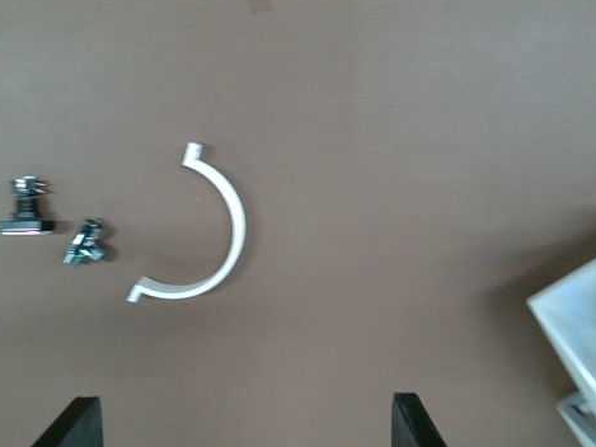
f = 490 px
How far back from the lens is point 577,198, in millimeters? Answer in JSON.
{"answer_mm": 541}

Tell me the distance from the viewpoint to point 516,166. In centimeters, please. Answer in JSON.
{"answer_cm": 53.6}

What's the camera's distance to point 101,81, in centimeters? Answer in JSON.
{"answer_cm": 53.1}

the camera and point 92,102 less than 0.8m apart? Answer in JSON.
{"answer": true}

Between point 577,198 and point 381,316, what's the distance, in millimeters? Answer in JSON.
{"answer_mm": 248}

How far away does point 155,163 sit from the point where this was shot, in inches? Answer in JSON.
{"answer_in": 21.5}

